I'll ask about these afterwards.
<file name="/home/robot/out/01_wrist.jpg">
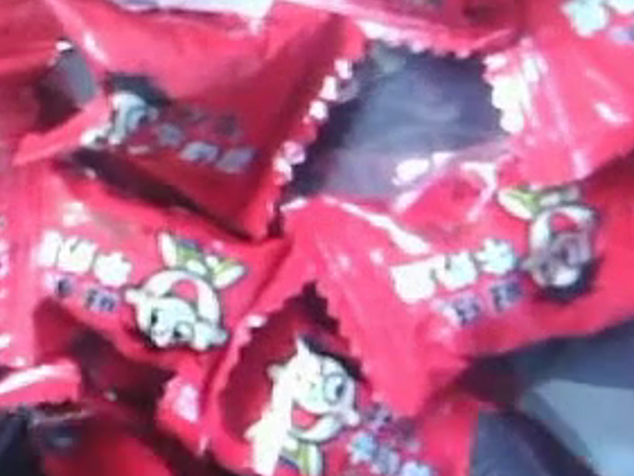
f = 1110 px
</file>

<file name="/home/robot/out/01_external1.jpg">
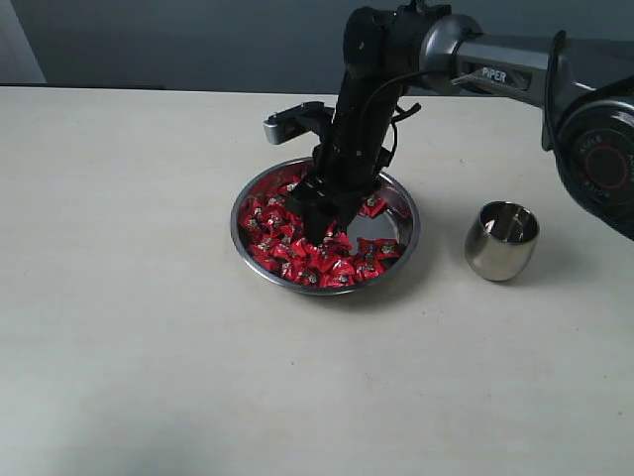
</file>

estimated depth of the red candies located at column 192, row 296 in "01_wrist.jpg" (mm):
130
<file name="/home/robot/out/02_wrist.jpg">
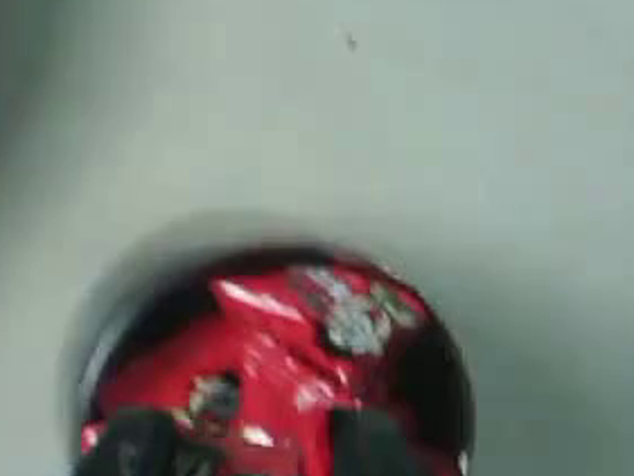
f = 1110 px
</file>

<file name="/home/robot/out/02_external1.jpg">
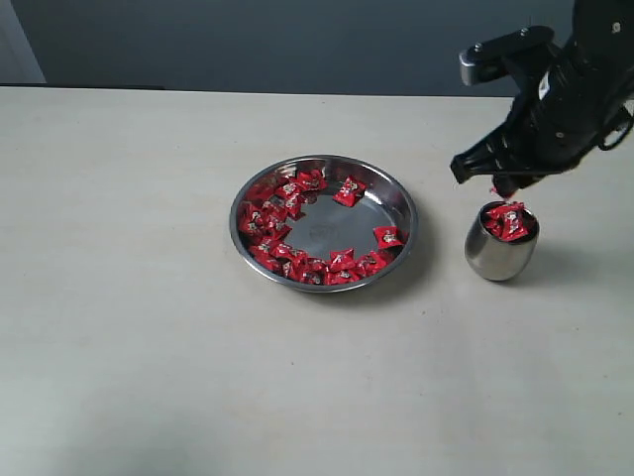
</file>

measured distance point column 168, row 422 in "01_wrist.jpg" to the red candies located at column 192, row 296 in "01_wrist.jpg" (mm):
18
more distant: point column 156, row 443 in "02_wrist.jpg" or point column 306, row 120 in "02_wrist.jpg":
point column 306, row 120 in "02_wrist.jpg"
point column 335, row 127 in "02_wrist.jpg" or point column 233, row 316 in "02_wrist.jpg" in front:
point column 233, row 316 in "02_wrist.jpg"
